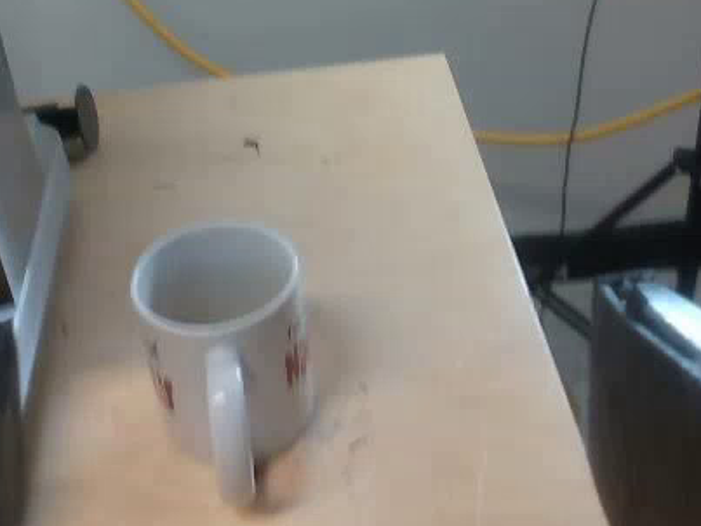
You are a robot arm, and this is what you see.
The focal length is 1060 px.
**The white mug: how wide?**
7.6 centimetres

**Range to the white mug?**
55.2 centimetres

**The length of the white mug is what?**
12.5 centimetres

